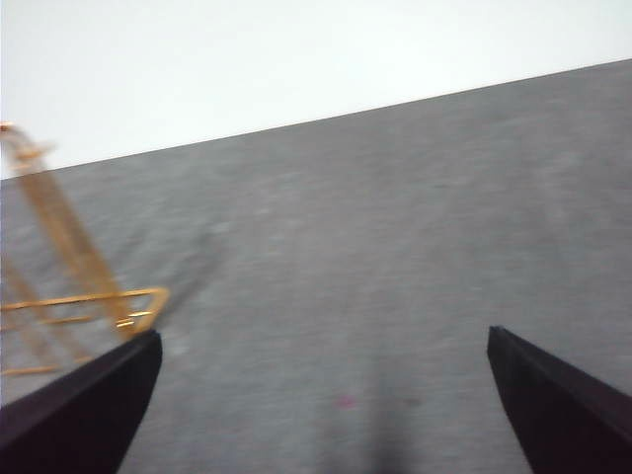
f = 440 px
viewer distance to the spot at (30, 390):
0.317 m
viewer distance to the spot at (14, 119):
0.738 m
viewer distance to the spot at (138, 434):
0.266 m
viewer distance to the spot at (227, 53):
0.660 m
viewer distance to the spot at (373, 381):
0.263 m
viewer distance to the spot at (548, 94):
0.595 m
